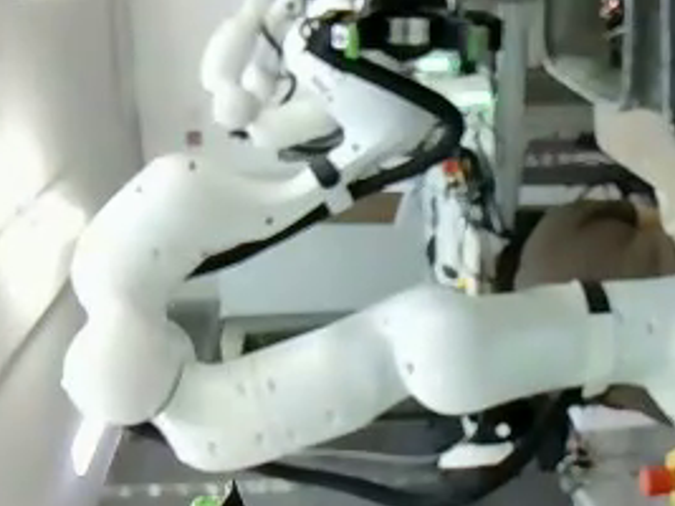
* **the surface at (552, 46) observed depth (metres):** 0.9
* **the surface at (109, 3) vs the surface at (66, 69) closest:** surface at (66, 69)
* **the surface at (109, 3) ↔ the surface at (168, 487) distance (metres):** 3.0
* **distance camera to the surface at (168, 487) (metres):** 4.3
